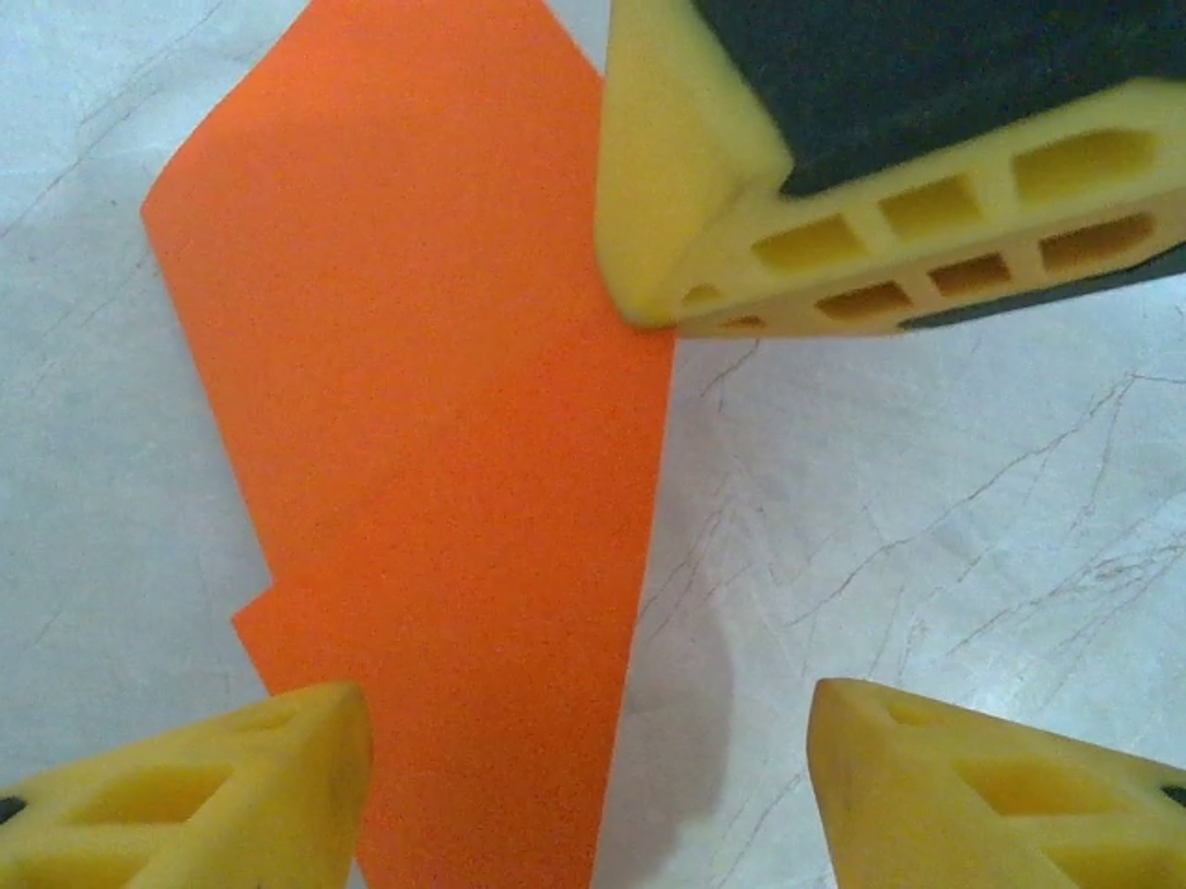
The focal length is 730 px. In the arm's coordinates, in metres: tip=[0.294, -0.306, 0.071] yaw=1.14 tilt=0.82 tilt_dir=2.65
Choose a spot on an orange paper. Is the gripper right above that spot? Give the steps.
Orange paper: at (327, 186)
Going straight down, the gripper lands at: (570, 722)
Offset right in the image ≈ -0.050 m
Offset up in the image ≈ 0.100 m
Image right, in the arm's axes = (cos(yaw), sin(yaw)) = (cos(1.14), sin(1.14)) = (0.418, 0.909)
Image up, in the arm's axes = (-sin(yaw), cos(yaw)) = (-0.909, 0.418)
Move = offset right × image right + offset up × image up = -0.050 × (0.418, 0.909) + 0.100 × (-0.909, 0.418) = (-0.112, -0.004) m
New position = tip + move = (0.294, -0.306) + (-0.112, -0.004) = (0.182, -0.310) m
Distance to move = √((-0.112)² + (-0.004)²) = 0.112 m
Lined up (within 0.02 m)? 0.112 ≥ 0.02, so no
